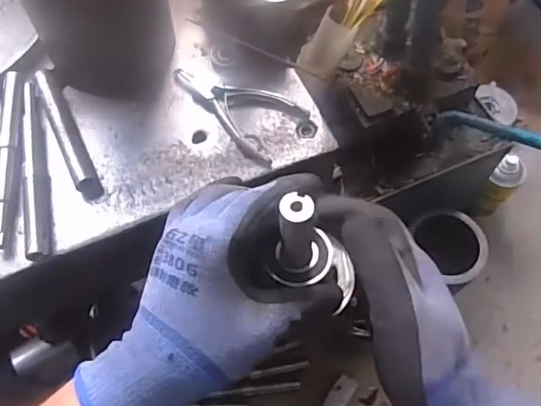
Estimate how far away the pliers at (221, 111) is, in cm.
53.2
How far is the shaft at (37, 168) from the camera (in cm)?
49.9
